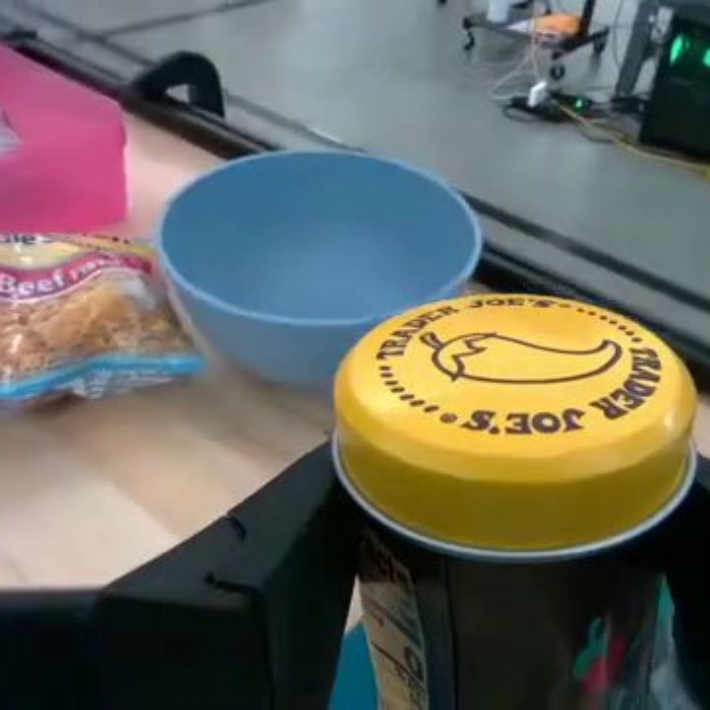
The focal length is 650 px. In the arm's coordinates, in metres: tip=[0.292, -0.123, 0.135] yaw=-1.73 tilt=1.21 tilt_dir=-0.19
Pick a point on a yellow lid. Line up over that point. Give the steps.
Yellow lid: pixel (513, 419)
Where the gripper would land: (513, 467)
Error right in the image ~ -0.006 m
Error up in the image ~ -0.018 m (as if seen from straight overhead; perspective puts the point's pixel above the landing spot)
Image right, in the arm's axes = (cos(yaw), sin(yaw)) = (cos(-1.73), sin(-1.73)) = (-0.159, -0.987)
Image up, in the arm's axes = (-sin(yaw), cos(yaw)) = (0.987, -0.159)
Move = error right * image right + error up * image up = -0.006 * (-0.159, -0.987) + (-0.018) * (0.987, -0.159) = (-0.017, 0.009) m
New position = tip + move = (0.292, -0.123) + (-0.017, 0.009) = (0.275, -0.114) m
Length of the move = sqrt((-0.017)**2 + 0.009**2) = 0.019 m
Lined up to begin with (within 0.02 m)? 0.019 < 0.02, so yes
